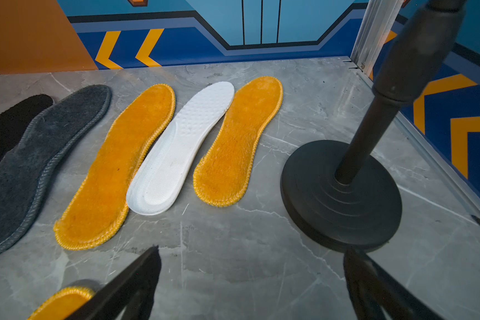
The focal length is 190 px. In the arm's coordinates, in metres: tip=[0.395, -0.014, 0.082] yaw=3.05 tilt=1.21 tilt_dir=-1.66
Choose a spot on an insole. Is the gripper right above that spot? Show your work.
Insole: at (157, 183)
Going straight down, the gripper lands at: (253, 284)
Offset right in the image ≈ -0.105 m
Offset up in the image ≈ 0.084 m
Image right, in the arm's axes = (cos(yaw), sin(yaw)) = (cos(3.05), sin(3.05)) = (-0.996, 0.091)
Image up, in the arm's axes = (-sin(yaw), cos(yaw)) = (-0.091, -0.996)
Move = offset right * image right + offset up * image up = -0.105 * (-0.996, 0.091) + 0.084 * (-0.091, -0.996) = (0.097, -0.093) m
New position = tip + move = (0.395, -0.014) + (0.097, -0.093) = (0.492, -0.107) m
Length of the move = sqrt(0.097^2 + (-0.093)^2) = 0.134 m
Lined up (within 0.02 m)? 0.134 >= 0.02, so no
